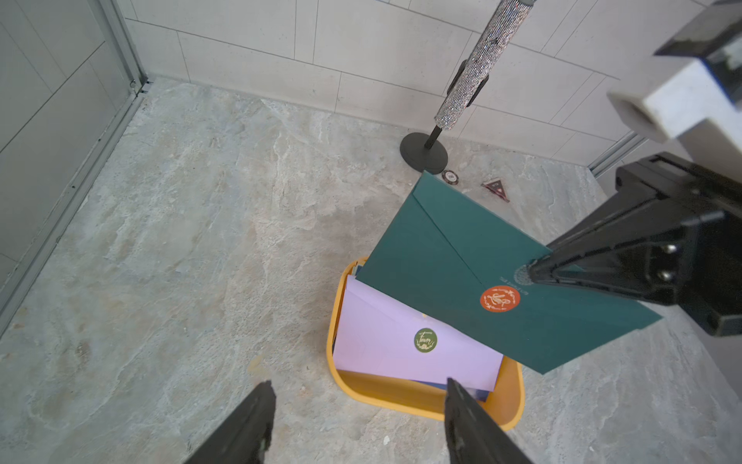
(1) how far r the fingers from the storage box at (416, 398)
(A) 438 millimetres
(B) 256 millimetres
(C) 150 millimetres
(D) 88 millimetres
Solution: (B)
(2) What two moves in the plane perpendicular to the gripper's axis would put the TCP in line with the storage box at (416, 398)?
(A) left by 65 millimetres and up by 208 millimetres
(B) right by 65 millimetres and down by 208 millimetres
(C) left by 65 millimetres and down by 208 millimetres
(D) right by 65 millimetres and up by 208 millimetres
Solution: (B)
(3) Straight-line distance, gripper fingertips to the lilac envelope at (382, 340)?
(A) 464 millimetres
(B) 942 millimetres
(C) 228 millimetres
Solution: (C)
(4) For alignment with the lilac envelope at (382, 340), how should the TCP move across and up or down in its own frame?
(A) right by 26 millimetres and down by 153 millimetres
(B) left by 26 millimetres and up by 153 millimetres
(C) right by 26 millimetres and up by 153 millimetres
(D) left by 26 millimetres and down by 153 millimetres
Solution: (A)
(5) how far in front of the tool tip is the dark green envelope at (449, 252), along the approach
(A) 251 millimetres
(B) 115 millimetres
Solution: (B)
